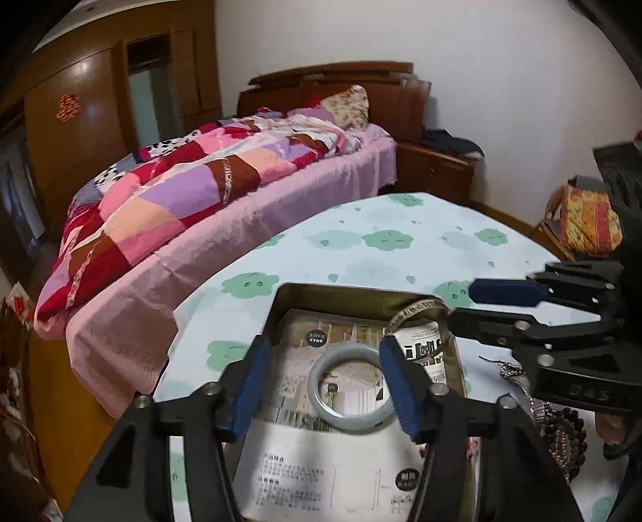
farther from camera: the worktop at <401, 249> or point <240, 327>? worktop at <401, 249>
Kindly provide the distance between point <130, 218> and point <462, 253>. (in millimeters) 827
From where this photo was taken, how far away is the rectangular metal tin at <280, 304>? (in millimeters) 224
